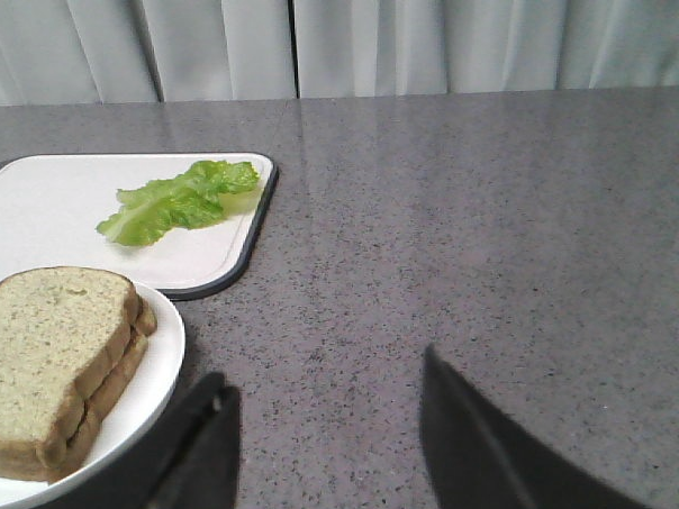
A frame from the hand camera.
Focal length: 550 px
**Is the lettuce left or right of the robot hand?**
Left.

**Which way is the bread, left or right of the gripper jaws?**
Left.

